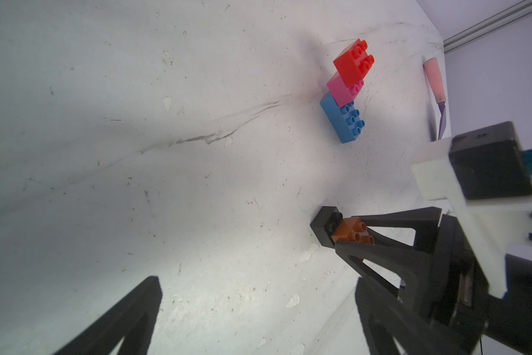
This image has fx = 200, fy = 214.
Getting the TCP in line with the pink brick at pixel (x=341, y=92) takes ninety-two millimetres to the right and sixty-four millimetres up.
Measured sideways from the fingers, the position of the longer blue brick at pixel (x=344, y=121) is one hundred five millimetres to the right.
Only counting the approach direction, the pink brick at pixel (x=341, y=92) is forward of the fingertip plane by one hundred eighty-three millimetres.
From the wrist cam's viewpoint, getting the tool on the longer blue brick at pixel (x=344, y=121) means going up.
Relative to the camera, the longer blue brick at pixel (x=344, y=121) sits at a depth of two hundred fifty-one millimetres.
